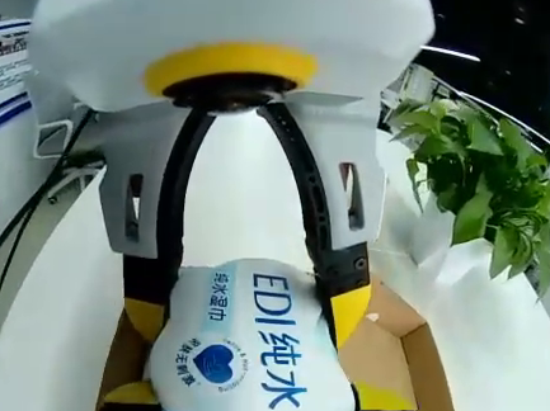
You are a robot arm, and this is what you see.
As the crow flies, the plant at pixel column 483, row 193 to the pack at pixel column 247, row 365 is 34.6 centimeters.
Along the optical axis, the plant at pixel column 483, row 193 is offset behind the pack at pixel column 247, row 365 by 19.3 centimeters.
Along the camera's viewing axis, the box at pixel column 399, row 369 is 22.2 centimeters out.
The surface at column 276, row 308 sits 10.3 centimeters from the camera.
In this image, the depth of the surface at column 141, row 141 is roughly 8.3 centimeters.
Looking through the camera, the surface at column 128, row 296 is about 10.0 centimeters away.
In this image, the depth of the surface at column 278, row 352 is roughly 8.3 centimeters.
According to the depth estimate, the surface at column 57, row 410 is 12.4 centimeters from the camera.
